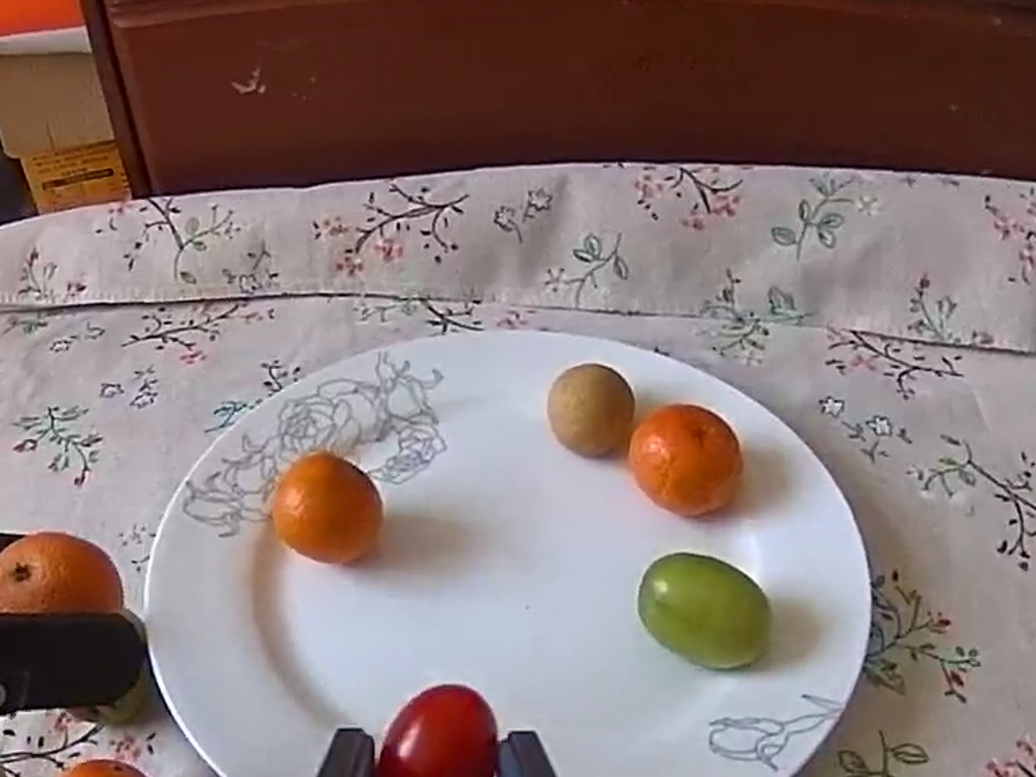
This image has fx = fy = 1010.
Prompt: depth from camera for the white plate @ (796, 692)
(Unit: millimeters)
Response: about 239 mm

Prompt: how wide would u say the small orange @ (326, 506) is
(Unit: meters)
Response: about 0.033 m

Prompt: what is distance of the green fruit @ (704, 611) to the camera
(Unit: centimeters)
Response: about 24.4 cm

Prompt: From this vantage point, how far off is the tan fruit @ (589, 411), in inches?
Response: about 12.0 in

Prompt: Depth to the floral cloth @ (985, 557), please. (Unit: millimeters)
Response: about 283 mm

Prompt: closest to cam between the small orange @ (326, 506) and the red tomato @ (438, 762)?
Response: the red tomato

